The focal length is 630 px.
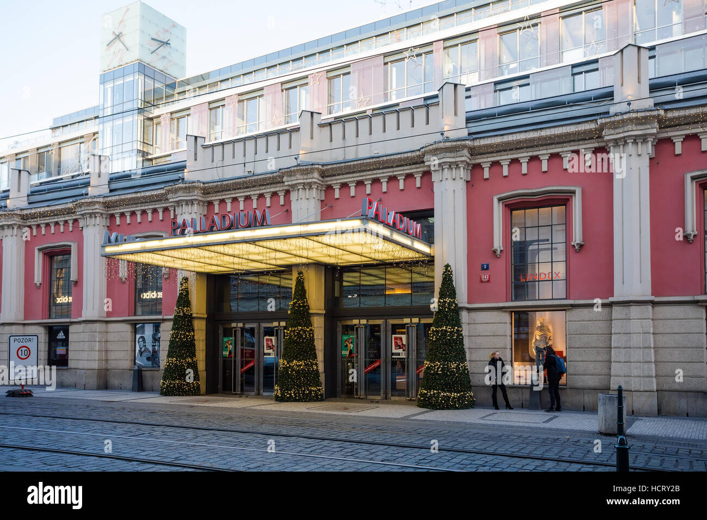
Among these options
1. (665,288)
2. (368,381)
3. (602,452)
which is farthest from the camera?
(368,381)

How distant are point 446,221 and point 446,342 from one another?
13.4 ft

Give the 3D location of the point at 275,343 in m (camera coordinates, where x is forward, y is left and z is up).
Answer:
(24.14, 3.01, -3.22)

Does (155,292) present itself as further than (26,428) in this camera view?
Yes

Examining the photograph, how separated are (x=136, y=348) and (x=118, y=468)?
18188 millimetres

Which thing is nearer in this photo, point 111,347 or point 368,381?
point 368,381

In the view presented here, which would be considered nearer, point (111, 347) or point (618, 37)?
point (111, 347)

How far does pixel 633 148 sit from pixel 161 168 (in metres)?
19.2

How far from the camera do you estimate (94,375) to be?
27297 mm

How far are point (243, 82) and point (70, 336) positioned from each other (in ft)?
88.8

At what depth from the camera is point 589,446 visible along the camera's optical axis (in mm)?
12172

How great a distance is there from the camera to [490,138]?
20266 millimetres

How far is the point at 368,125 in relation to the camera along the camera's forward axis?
75.2 ft

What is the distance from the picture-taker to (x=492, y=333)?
2005 centimetres

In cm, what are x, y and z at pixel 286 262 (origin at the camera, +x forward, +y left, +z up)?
(2270, 242, -11)

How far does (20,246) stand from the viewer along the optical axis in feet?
101

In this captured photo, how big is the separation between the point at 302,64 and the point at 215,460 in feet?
130

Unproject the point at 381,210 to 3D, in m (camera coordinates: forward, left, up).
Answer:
(17.58, -0.79, 1.38)

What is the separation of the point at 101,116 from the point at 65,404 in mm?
38074

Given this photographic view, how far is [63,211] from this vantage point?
95.7ft

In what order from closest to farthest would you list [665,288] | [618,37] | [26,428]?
[26,428] < [665,288] < [618,37]

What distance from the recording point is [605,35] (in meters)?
34.8

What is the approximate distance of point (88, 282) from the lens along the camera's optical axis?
91.2ft
